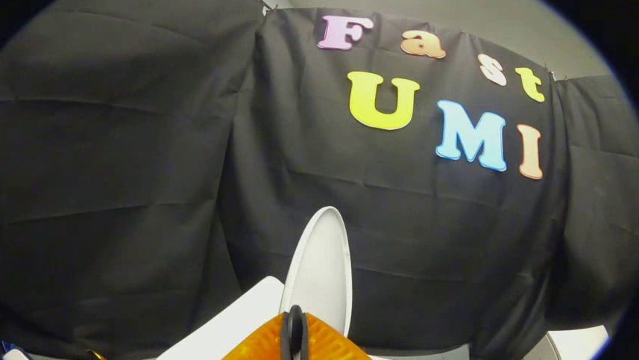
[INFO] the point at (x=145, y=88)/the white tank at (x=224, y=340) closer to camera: the white tank at (x=224, y=340)
